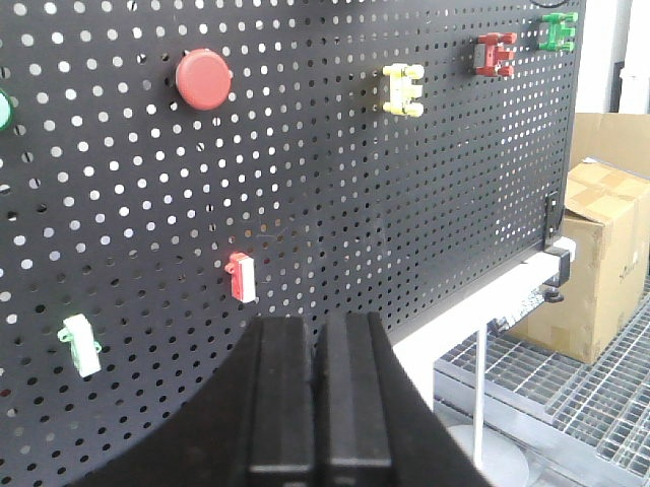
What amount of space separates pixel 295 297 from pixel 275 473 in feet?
1.297

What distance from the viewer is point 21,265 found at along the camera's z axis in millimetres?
305

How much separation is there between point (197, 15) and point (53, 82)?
10.5 cm

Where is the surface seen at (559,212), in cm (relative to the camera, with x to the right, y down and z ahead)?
(39.0, -1.5, 80.0)

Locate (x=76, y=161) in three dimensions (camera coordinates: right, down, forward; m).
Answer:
(-0.146, -0.037, 0.310)

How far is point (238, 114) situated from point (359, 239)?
0.189 metres

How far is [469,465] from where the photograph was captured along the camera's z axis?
7.0 cm

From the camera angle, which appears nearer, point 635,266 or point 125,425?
point 125,425

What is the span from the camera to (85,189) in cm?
31.8

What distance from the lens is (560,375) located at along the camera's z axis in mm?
1466

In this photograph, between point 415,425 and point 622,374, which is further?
point 622,374

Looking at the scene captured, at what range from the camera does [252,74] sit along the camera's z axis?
37.7 cm

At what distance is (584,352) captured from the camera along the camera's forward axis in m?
1.485

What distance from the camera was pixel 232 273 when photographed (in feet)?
1.313

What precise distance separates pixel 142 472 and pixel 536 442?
1.612 metres

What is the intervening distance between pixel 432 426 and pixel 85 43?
0.994 ft

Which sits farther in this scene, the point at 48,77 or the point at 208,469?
the point at 48,77

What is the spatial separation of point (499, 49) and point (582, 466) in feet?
4.124

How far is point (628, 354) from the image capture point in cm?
160.9

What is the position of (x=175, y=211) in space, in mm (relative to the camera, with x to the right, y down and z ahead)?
(-100, -7, 361)

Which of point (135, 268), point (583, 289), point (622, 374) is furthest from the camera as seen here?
point (622, 374)

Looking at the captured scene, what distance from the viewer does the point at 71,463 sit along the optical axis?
35.8 centimetres

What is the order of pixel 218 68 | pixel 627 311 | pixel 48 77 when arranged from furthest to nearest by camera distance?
pixel 627 311 > pixel 218 68 > pixel 48 77
